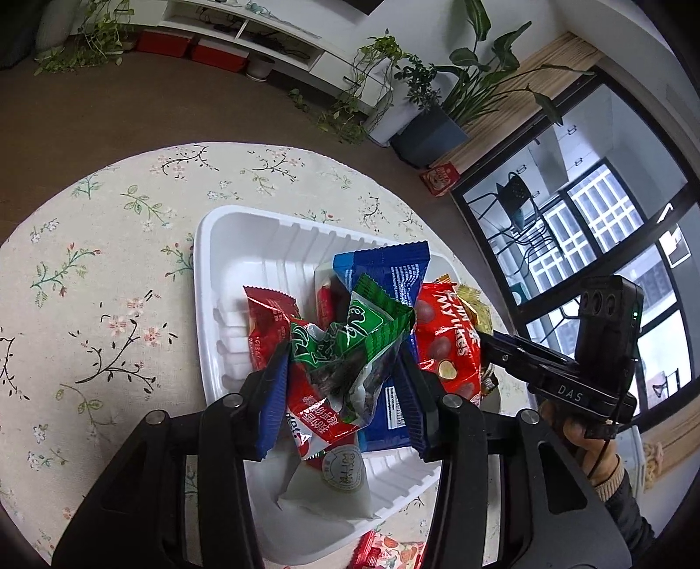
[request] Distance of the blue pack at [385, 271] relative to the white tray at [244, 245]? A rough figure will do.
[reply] 9 cm
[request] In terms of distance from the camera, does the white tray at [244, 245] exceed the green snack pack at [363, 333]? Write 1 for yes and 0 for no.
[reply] 1
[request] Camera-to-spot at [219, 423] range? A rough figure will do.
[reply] 6 cm
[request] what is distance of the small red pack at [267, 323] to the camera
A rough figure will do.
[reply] 15 cm
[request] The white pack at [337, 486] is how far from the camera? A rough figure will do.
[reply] 10 cm
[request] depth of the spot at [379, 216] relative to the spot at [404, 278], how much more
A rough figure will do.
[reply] 14 cm
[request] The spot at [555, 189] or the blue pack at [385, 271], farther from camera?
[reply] the spot at [555, 189]
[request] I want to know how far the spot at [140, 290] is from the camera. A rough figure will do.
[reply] 12 cm
